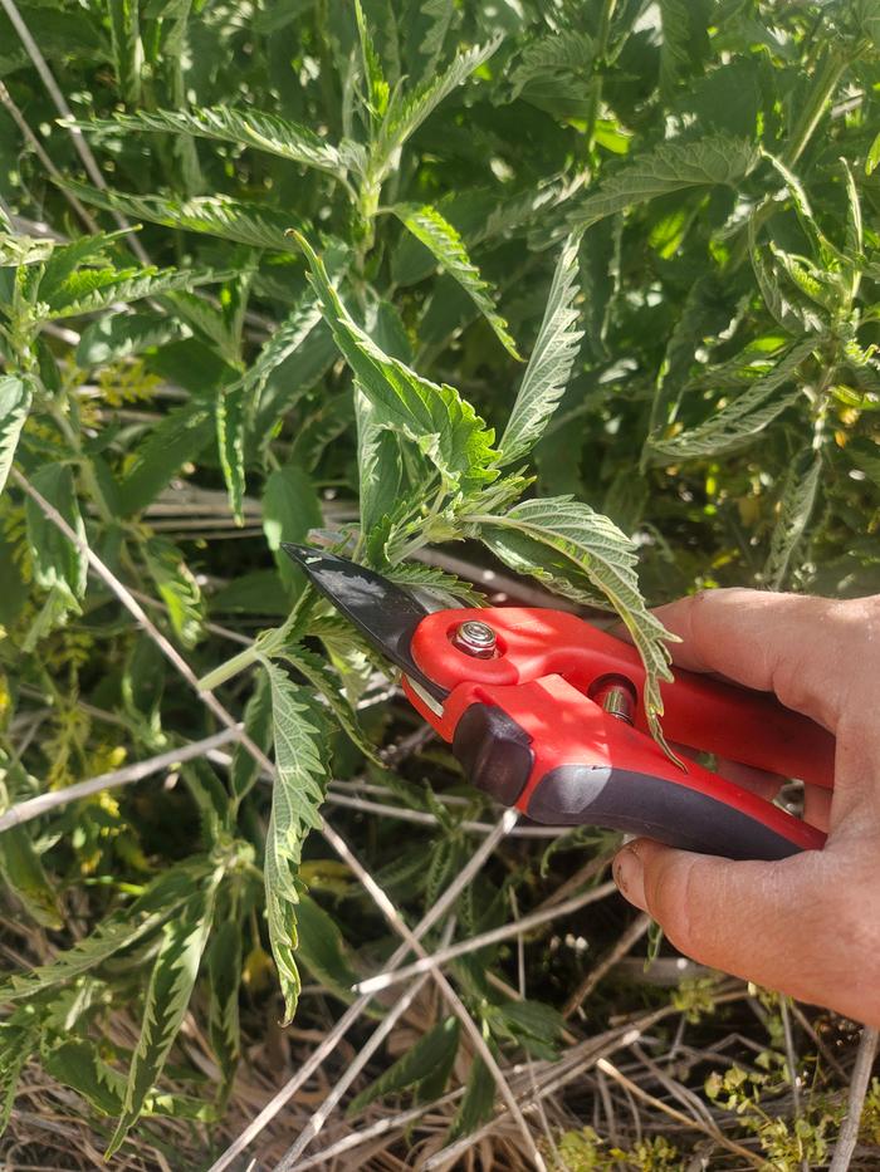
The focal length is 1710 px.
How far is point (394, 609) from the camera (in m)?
0.40
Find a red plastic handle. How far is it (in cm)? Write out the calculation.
Position in the image: (607, 656)
Edge pixels: (419, 626), (834, 754)
Span in pixels = √((834 − 419)² + (754 − 626)²) = 434 px
Real span ≈ 10.7 cm
Distance = focal length × real span ÷ span in pixels = 1710 × 10.7 ÷ 434 = 42.2 cm
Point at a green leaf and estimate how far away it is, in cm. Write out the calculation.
Position in the image: (291, 819)
Edge pixels: (286, 673), (286, 1023)
Span in pixels = 1023 − 673 = 350 px
Real span ≈ 7.9 cm
Distance = focal length × real span ÷ span in pixels = 1710 × 7.9 ÷ 350 = 38.6 cm
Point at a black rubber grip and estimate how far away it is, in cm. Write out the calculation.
Position in the image: (653, 813)
Edge pixels: (537, 785), (798, 848)
Span in pixels = √((798 − 537)² + (848 − 785)²) = 268 px
Real span ≈ 6.1 cm
Distance = focal length × real span ÷ span in pixels = 1710 × 6.1 ÷ 268 = 38.9 cm
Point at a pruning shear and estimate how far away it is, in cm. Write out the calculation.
Position in the image: (581, 719)
Edge pixels: (283, 545), (822, 835)
Span in pixels = √((822 − 283)² + (835 − 545)²) = 612 px
Real span ≈ 14.1 cm
Distance = focal length × real span ÷ span in pixels = 1710 × 14.1 ÷ 612 = 39.4 cm
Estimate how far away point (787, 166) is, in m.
0.45
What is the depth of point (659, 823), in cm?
39.0
